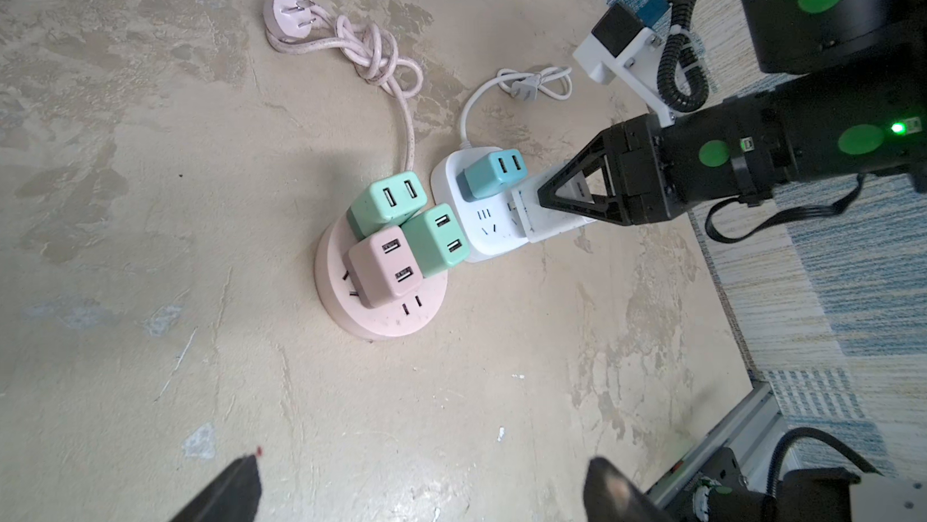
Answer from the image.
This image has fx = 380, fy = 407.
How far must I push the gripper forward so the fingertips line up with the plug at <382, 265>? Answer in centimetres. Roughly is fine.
13

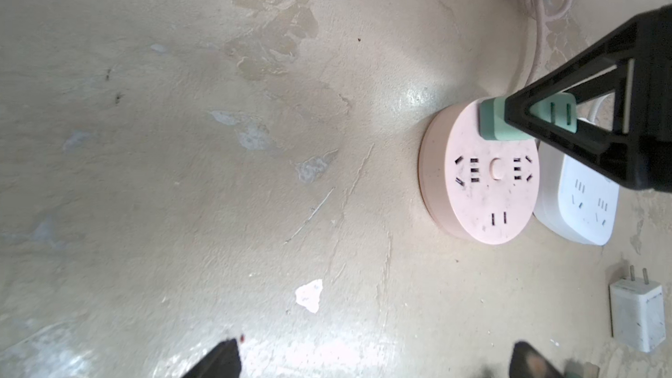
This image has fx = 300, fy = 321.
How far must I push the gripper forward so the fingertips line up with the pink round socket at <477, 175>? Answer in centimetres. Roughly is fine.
12

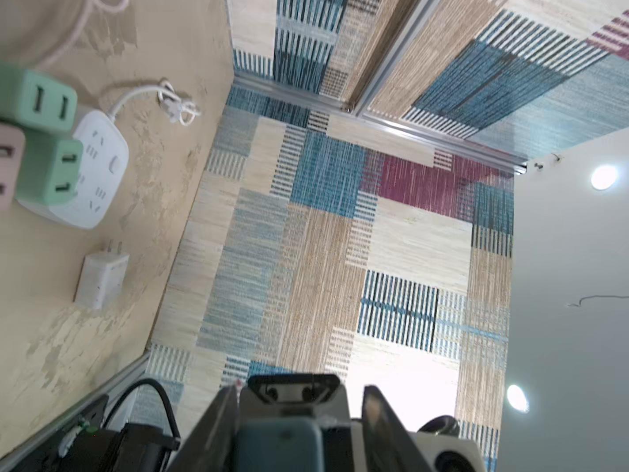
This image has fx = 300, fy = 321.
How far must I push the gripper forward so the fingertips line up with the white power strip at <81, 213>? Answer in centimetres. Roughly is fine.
19

